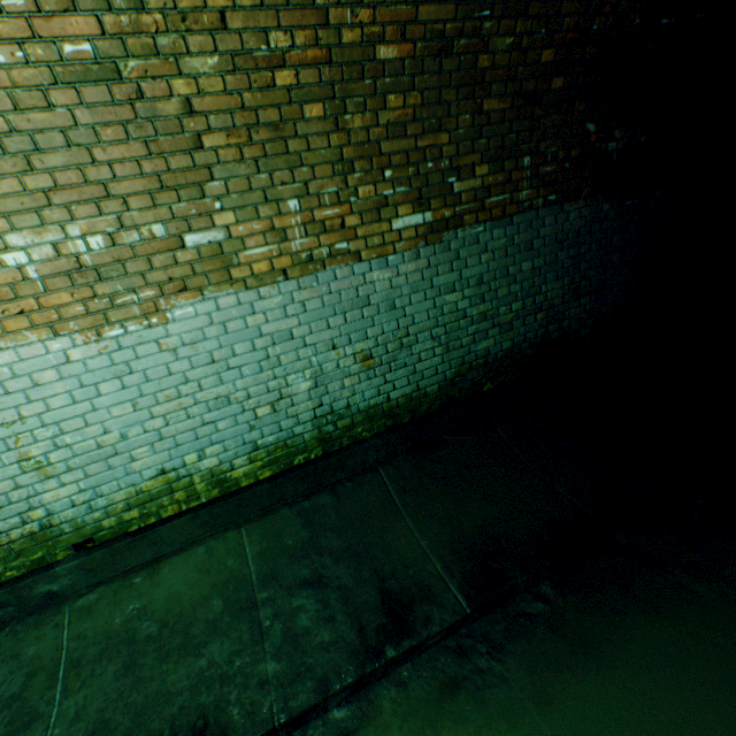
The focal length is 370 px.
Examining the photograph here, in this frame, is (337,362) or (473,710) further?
(337,362)

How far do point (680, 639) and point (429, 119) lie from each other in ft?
12.4

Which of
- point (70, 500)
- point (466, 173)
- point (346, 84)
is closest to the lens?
point (346, 84)

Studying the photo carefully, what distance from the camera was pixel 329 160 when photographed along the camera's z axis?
106 inches

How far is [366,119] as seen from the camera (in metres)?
2.68

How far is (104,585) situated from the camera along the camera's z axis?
2.73 metres

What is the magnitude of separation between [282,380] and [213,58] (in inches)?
83.7

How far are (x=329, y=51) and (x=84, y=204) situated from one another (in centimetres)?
182

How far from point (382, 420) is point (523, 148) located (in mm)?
2762

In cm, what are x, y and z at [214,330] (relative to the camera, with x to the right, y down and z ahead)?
(-115, -28, 276)

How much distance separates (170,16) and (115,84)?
0.47 meters

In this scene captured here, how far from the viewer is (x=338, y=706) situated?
212 centimetres

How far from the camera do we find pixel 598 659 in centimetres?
207

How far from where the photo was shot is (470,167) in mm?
3146

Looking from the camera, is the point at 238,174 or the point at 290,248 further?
the point at 290,248

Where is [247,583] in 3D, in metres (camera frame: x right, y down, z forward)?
(-0.89, 1.60, 2.73)

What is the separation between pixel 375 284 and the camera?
10.3ft

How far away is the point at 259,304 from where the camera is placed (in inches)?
111

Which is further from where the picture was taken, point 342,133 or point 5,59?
point 342,133

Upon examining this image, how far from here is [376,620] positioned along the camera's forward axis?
2.41 m

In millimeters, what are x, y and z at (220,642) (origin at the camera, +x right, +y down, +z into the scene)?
(-982, 1823, 2445)

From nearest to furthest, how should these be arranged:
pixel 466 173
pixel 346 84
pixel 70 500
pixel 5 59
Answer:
pixel 5 59 → pixel 346 84 → pixel 70 500 → pixel 466 173

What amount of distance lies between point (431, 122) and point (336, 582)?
3565 millimetres
